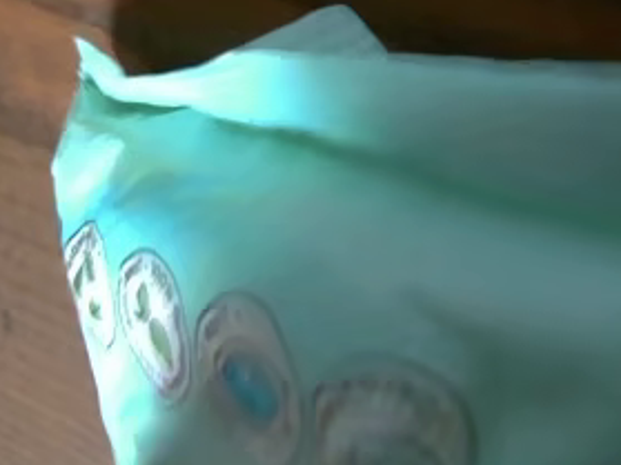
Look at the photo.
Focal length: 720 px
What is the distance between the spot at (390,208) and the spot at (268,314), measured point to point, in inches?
0.7
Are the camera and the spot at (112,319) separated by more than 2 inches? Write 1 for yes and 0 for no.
1
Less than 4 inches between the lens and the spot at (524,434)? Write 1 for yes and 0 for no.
1
